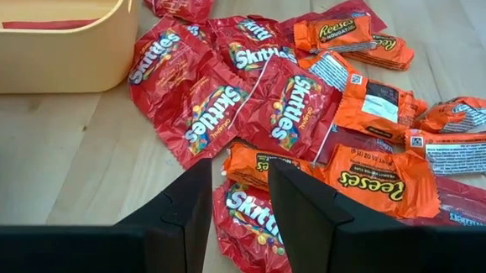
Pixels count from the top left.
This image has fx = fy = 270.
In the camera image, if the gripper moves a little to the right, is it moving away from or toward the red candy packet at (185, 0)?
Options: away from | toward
away from
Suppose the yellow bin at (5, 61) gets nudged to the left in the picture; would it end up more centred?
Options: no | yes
no
